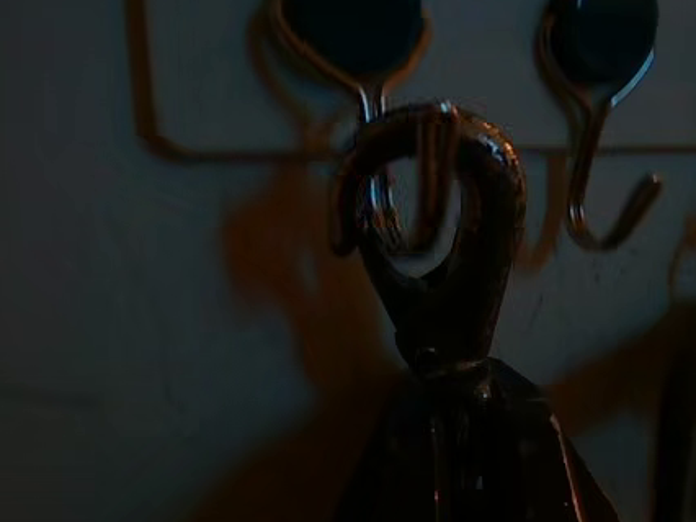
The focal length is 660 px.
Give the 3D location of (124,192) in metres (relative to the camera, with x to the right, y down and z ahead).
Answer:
(-0.026, -0.008, 0.080)

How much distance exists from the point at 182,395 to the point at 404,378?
0.104ft

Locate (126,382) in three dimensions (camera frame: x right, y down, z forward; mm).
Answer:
(-28, 16, 86)

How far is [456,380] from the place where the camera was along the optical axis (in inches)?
3.48

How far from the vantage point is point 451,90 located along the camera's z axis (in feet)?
0.302

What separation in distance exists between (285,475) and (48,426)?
0.111 feet

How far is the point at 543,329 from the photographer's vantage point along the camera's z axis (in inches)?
4.41

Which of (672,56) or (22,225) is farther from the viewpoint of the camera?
(672,56)

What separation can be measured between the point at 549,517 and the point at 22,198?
6.9 cm

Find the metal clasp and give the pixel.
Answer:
(432, 233)

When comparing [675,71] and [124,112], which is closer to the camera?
[124,112]

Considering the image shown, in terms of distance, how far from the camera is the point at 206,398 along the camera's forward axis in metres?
0.091

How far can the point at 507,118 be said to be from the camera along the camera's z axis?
97 millimetres

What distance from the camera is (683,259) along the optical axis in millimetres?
122

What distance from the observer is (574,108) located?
0.101m

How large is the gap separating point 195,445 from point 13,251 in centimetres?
3.5

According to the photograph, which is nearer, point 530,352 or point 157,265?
point 157,265

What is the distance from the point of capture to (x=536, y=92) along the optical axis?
3.84 inches
